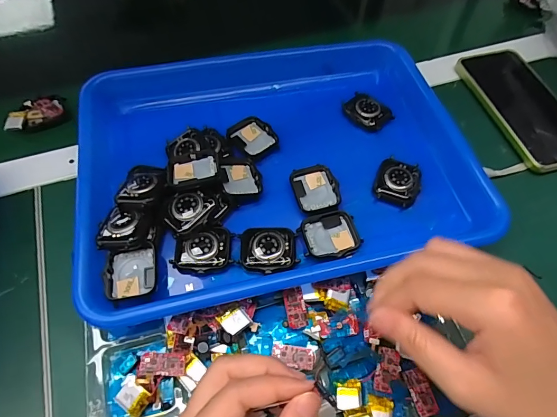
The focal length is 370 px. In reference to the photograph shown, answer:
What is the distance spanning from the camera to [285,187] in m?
0.322

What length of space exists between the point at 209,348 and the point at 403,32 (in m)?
2.061

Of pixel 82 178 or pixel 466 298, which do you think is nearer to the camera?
pixel 466 298

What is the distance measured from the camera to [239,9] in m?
1.613

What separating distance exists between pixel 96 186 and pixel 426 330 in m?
0.259

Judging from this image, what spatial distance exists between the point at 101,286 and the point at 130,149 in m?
0.127

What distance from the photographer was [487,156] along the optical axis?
0.388 m

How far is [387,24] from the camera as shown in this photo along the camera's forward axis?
192.4cm

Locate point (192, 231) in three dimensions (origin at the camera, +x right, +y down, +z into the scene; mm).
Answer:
(-67, 18, 290)

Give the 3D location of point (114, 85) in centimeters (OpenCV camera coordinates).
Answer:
(-15.4, -11.6, 35.3)

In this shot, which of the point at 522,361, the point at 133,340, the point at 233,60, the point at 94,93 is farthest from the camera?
the point at 233,60

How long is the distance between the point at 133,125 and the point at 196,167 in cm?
8.4

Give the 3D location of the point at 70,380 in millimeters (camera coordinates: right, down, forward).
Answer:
(-154, 127, 277)

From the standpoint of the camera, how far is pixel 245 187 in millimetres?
322

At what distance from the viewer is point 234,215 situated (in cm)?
30.9

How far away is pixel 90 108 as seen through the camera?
335 millimetres

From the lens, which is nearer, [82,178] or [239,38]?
[82,178]

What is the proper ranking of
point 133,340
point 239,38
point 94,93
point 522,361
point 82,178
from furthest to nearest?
1. point 239,38
2. point 94,93
3. point 82,178
4. point 133,340
5. point 522,361

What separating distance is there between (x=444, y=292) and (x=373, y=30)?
206.0 centimetres

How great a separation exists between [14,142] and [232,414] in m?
0.994

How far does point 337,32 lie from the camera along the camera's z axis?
2.011m

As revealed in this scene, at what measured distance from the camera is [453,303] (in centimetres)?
18.7
